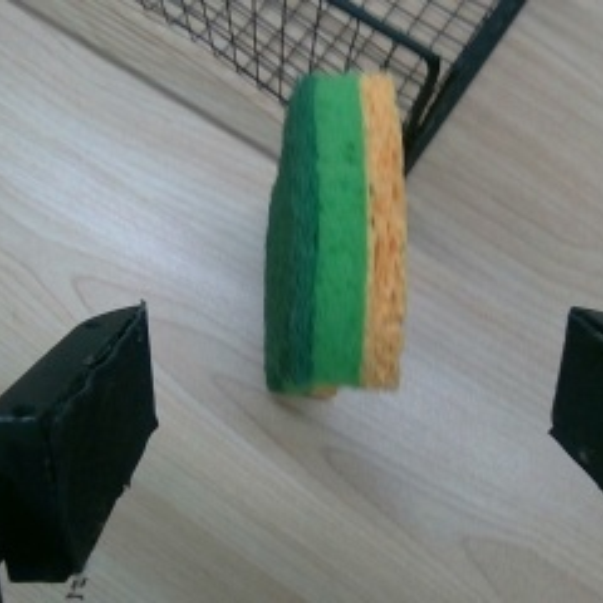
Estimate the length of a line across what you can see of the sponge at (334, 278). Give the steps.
Physical size ≈ 7.5 cm
Edge pixels: (331, 389), (341, 75)
Size in pixels = √((341 − 331)² + (389 − 75)²) = 314 px
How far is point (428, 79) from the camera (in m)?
0.16
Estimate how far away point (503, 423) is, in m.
0.21
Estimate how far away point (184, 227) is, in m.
0.22
